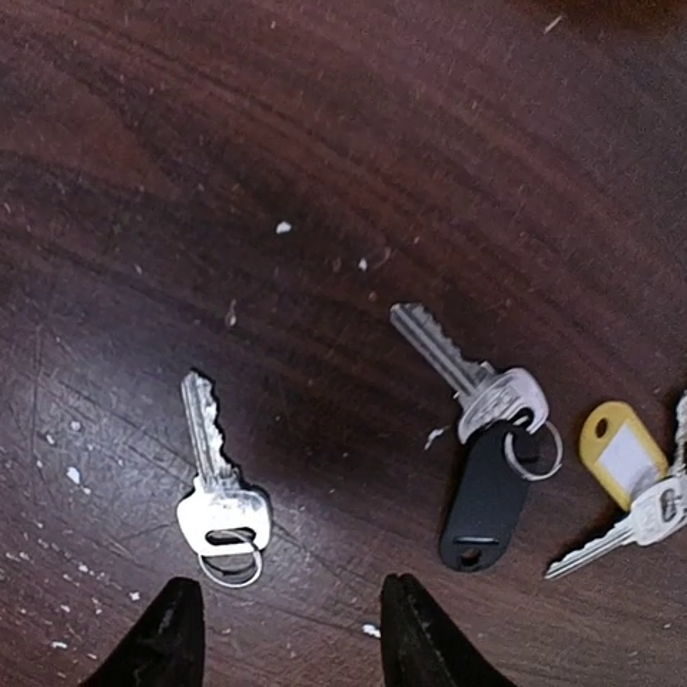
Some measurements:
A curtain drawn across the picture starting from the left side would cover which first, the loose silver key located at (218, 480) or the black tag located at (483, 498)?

The loose silver key

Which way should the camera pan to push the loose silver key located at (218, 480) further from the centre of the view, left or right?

Right

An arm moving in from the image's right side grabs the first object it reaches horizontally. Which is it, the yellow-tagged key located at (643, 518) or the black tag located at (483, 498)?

The yellow-tagged key

